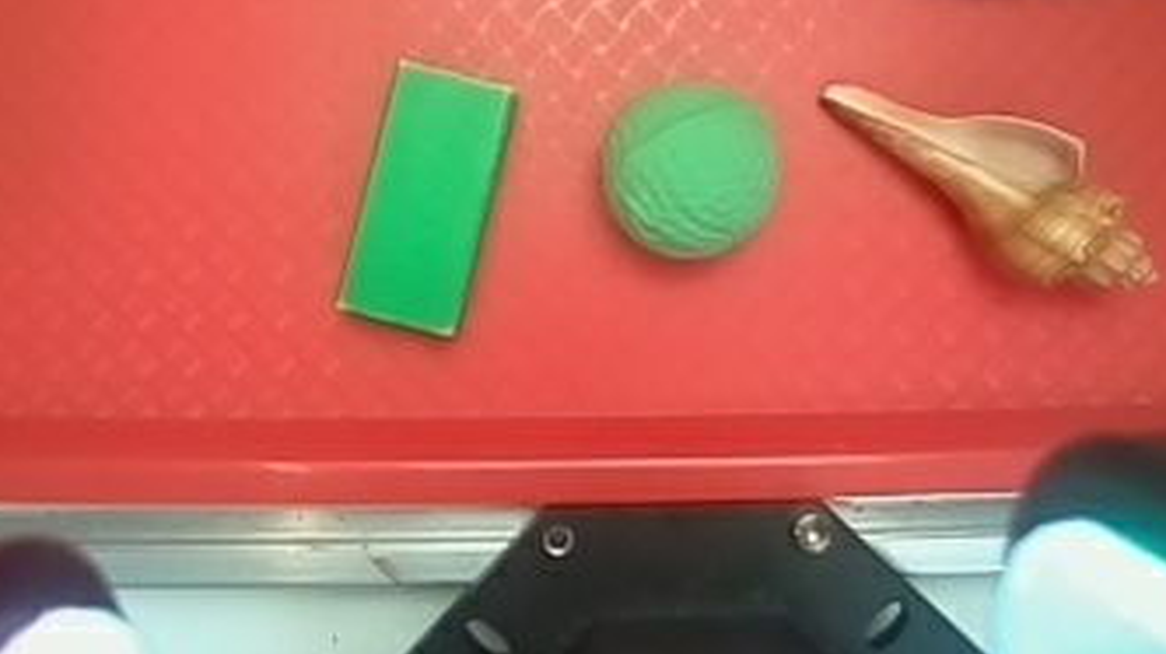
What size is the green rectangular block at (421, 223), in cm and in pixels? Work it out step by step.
Physical span ≈ 6.2 cm
Edge pixels: (396, 327), (459, 76)
Span in the image = √((459 - 396)² + (327 - 76)²) = 259 px
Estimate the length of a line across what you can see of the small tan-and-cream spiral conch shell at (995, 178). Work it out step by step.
Physical span ≈ 2.9 cm
Edge pixels: (962, 215), (1042, 128)
Span in the image = √((1042 - 962)² + (215 - 128)²) = 118 px
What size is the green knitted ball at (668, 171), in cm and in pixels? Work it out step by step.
Physical span ≈ 3.9 cm
Edge pixels: (604, 171), (779, 171)
Span in the image = 779 - 604 = 175 px
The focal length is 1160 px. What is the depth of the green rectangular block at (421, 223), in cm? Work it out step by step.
Distance from the camera = focal length · physical span / span in the image = 1160 · 6.2 / 259 = 27.8 cm
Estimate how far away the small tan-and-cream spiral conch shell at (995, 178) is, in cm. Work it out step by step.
Distance from the camera = focal length · physical span / span in the image = 1160 · 2.9 / 118 = 28.5 cm
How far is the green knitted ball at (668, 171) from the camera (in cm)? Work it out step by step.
Distance from the camera = focal length · physical span / span in the image = 1160 · 3.9 / 175 = 25.9 cm
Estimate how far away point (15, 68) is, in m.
0.29
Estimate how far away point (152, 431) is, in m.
0.29
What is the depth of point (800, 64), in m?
0.29
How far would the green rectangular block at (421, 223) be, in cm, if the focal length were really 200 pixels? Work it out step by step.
Distance from the camera = focal length · physical span / span in the image = 200 · 6.2 / 259 = 4.8 cm
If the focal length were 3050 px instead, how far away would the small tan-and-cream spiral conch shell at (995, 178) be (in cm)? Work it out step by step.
Distance from the camera = focal length · physical span / span in the image = 3050 · 2.9 / 118 = 75.0 cm
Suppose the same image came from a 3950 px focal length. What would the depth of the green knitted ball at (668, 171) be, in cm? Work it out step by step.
Distance from the camera = focal length · physical span / span in the image = 3950 · 3.9 / 175 = 88.0 cm
